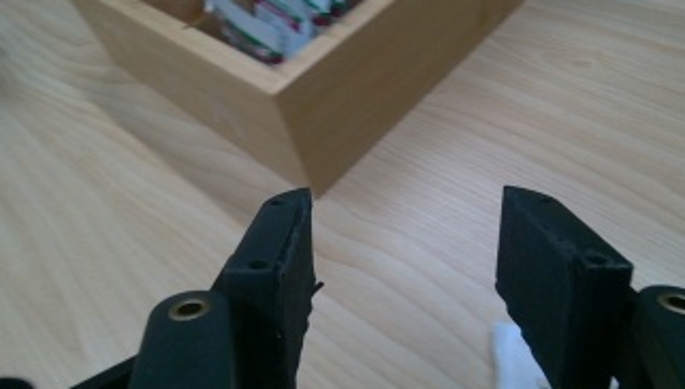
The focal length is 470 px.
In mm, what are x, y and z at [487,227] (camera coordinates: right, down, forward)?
(70, 16, 219)

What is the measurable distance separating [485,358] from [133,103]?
284mm

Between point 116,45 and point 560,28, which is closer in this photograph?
point 560,28

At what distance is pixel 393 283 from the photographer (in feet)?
0.695

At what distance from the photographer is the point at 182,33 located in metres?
0.233

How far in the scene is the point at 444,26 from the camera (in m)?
0.260

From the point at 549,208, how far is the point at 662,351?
0.033 meters

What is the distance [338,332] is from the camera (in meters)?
0.204

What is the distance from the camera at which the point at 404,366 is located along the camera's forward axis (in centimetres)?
18.9

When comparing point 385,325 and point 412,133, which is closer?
point 385,325

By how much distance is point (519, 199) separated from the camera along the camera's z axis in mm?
88

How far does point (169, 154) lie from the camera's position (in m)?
0.294

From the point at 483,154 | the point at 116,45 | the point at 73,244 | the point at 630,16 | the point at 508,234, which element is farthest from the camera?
the point at 116,45

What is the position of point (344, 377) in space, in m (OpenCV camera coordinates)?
(0.001, 0.075, 0.192)

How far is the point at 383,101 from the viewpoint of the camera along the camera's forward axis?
250mm

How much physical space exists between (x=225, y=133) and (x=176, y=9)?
87 millimetres

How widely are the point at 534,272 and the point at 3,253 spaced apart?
11.67 inches

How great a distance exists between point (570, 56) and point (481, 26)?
58 mm

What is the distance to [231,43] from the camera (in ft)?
0.769

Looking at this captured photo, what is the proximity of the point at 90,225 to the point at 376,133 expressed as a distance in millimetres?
170

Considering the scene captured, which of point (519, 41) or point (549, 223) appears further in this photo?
point (519, 41)

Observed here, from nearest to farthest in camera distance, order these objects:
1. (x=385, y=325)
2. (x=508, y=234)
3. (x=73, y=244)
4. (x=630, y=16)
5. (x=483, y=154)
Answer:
1. (x=508, y=234)
2. (x=385, y=325)
3. (x=483, y=154)
4. (x=73, y=244)
5. (x=630, y=16)

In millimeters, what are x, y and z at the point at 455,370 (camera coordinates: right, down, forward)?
(46, 71, 184)
